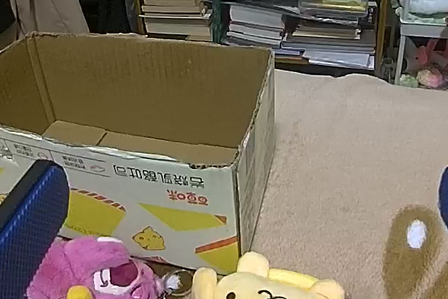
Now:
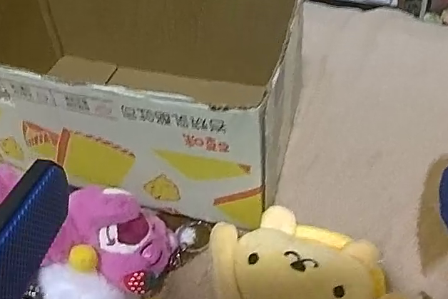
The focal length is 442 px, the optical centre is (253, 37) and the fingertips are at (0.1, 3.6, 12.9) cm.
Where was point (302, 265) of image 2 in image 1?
out of view
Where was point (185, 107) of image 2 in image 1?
[169, 166]
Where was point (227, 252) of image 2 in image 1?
[207, 291]
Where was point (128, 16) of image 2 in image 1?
[116, 85]
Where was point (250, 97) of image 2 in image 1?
[224, 157]
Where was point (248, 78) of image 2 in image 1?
[223, 140]
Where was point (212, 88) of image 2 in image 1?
[191, 149]
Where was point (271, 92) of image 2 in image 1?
[243, 152]
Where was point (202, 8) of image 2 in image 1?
[183, 78]
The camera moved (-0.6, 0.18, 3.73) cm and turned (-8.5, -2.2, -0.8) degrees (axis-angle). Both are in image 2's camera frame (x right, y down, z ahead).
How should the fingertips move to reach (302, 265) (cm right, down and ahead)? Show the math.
In image 1: out of view, so can't triangulate
Depth by eye ~ 20.1 cm
Right of the camera ~ 2.5 cm
Down from the camera ~ 11.5 cm
Offset = (right, down, depth) - fingertips = (2.5, 11.5, 20.1) - (0.1, 3.6, 12.9) = (2.4, 7.9, 7.2) cm
Between the fingers? no
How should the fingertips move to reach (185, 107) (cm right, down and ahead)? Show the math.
In image 1: (169, 166)
Lens distortion: too large to triangulate
Depth by eye ~ 20.8 cm
Right of the camera = (x - centre x) * depth / focal length = (185 - 253) * 20.8 / 442 = -3.2 cm
Down from the camera = (y - centre y) * depth / focal length = (107 - 37) * 20.8 / 442 = 3.3 cm
Offset = (right, down, depth) - fingertips = (-3.2, 3.3, 20.8) - (0.1, 3.6, 12.9) = (-3.3, -0.3, 7.9) cm
Between the fingers? no
